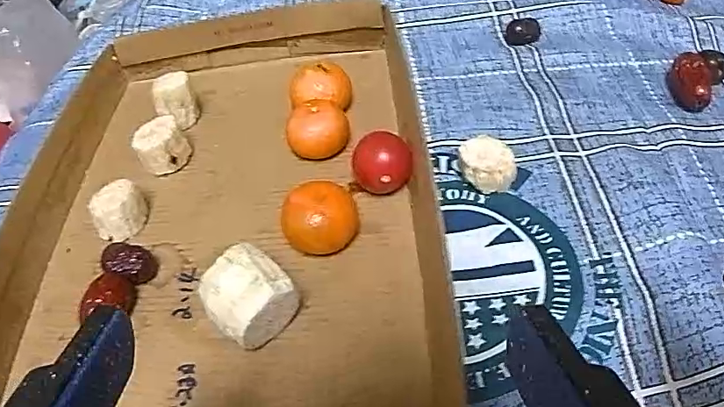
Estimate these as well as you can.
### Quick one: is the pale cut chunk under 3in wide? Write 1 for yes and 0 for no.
1

